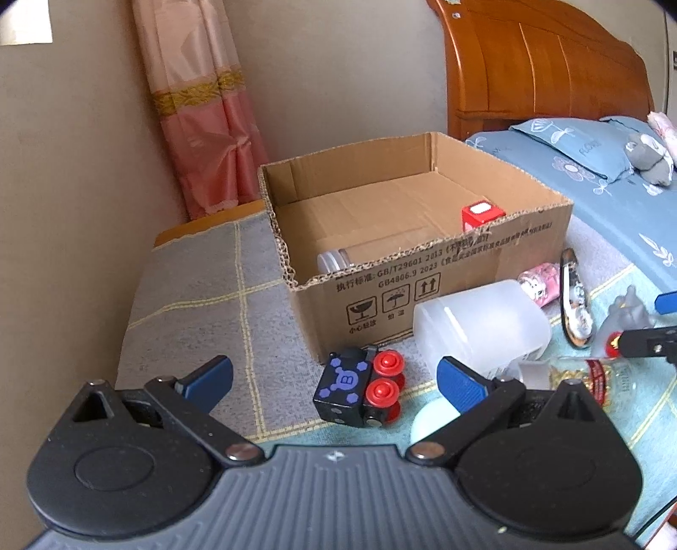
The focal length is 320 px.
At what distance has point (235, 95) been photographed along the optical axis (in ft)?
1.99

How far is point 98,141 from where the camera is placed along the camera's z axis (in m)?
0.34

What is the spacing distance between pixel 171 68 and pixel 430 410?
743mm

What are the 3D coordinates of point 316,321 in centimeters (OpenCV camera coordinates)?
(-1.1, 2.3, 19.1)

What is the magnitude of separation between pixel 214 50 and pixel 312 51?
1.466ft

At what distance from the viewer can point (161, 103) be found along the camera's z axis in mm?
541

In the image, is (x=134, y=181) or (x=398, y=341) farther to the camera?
(x=134, y=181)

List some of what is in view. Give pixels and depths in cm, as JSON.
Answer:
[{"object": "toy train", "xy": [360, 391], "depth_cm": 17.6}]

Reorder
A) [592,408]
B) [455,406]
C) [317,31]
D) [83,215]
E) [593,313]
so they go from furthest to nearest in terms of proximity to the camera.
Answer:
[317,31] > [83,215] > [593,313] > [455,406] > [592,408]

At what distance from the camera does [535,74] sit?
2.676 ft

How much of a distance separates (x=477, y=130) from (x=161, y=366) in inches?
44.04

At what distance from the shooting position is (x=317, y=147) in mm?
1040

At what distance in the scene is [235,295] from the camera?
0.29 meters

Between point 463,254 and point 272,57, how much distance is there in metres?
0.97

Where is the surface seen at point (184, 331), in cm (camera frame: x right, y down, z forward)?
(-13.7, 4.4, 26.2)

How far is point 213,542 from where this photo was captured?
0.111 feet

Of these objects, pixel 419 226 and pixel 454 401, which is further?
pixel 419 226

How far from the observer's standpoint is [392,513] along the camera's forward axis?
42 millimetres
